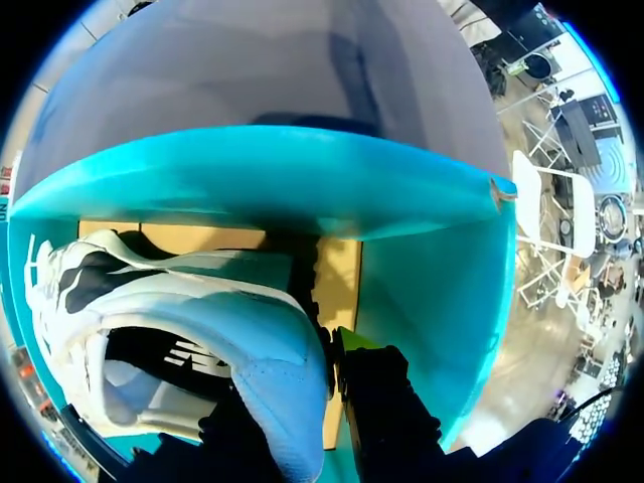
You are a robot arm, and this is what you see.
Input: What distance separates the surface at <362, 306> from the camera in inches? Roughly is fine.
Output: 7 in
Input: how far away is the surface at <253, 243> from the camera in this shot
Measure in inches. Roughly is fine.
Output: 7 in
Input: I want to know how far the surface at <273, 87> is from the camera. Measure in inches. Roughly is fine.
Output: 7 in
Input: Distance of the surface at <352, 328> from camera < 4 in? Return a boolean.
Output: false
